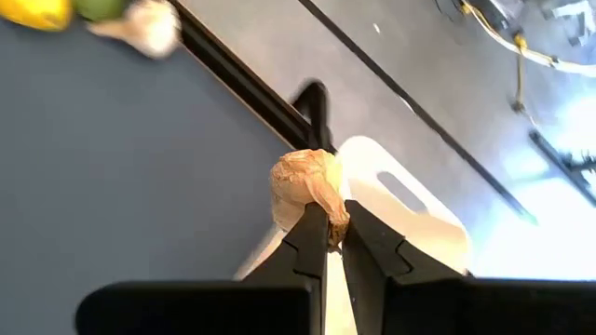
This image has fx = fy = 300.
<question>What's the extra depth of pixel (x=395, y=122) beyond pixel (x=106, y=165)? Tell me briefly.</question>
<answer>Looks like 1.405 m.</answer>
<question>Which is more close to camera, pixel (x=217, y=116) or the pale garlic bulb? Answer in a sentence.</question>
<answer>Pretty sure it's the pale garlic bulb.</answer>
